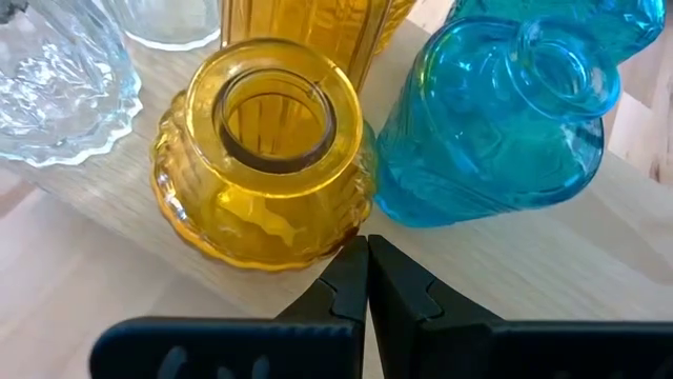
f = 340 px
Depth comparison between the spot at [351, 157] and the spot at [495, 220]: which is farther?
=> The spot at [495, 220].
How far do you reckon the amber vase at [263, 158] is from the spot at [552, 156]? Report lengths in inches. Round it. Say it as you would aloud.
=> Three inches.
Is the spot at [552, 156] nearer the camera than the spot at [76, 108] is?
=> Yes.
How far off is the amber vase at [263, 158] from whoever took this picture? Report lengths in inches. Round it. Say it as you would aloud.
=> Three inches.
